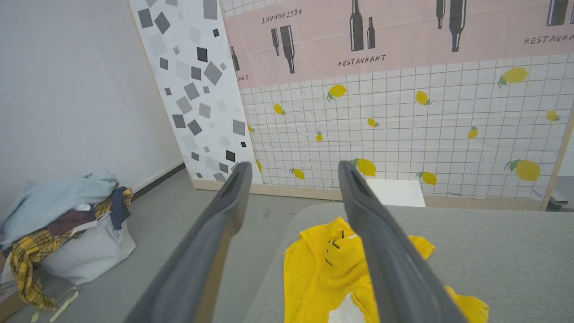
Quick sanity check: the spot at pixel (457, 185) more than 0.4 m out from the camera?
Yes.
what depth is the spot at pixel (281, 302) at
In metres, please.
About 0.363 m.
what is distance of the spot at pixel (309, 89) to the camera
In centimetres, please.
About 95.0 cm.
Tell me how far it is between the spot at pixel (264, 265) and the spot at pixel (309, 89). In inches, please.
About 29.9 in.
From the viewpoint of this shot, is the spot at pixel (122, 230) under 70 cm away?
No.
